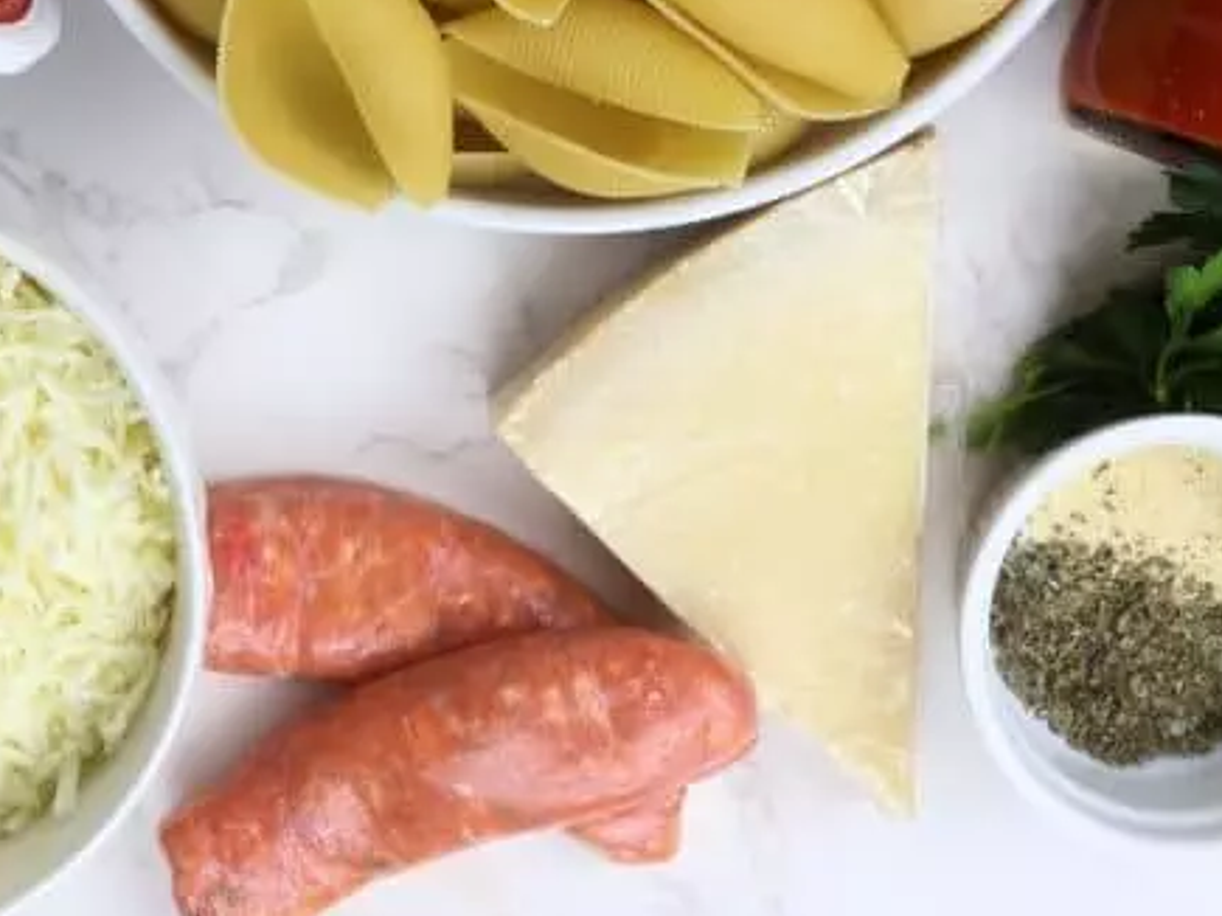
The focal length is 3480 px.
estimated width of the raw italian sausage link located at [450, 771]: 38 mm
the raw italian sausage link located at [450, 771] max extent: 124 mm
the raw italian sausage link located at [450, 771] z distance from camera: 723 mm
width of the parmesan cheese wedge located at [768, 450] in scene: 82 mm
